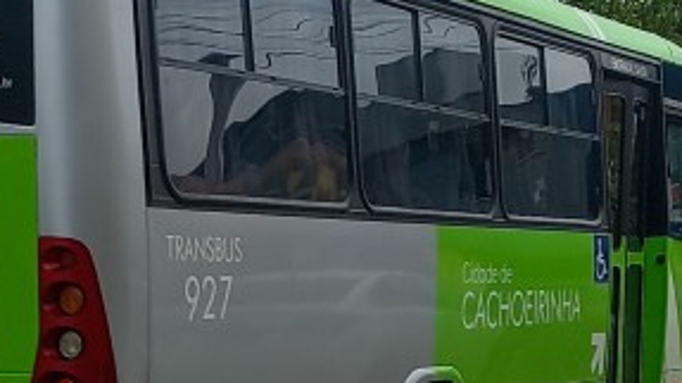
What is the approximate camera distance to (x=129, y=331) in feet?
23.1

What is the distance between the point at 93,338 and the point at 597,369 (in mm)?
5906

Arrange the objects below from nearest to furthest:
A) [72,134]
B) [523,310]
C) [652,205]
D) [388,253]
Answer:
1. [72,134]
2. [388,253]
3. [523,310]
4. [652,205]

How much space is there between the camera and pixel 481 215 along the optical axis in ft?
34.2

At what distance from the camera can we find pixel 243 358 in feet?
25.8

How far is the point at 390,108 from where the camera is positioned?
9.37m

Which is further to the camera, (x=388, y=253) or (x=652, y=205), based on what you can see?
(x=652, y=205)

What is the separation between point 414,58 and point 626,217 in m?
3.60

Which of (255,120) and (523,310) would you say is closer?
(255,120)

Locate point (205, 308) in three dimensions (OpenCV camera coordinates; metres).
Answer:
(-0.57, 0.49, 7.58)

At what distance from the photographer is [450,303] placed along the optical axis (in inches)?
392

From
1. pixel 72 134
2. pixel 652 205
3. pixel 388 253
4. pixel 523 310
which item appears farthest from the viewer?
pixel 652 205

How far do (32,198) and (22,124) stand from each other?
30 centimetres

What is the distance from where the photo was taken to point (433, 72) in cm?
992

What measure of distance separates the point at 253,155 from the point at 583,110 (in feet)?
14.6

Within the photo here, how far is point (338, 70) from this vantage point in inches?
350

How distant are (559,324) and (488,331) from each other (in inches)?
45.5

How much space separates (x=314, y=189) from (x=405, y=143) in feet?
3.59

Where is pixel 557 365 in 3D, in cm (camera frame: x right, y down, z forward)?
(137, 110, 1147)

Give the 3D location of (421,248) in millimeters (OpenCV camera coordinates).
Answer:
(429, 304, 9605)

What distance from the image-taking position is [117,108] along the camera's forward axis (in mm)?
7118

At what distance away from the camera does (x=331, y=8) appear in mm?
8921

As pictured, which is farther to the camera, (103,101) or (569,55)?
(569,55)
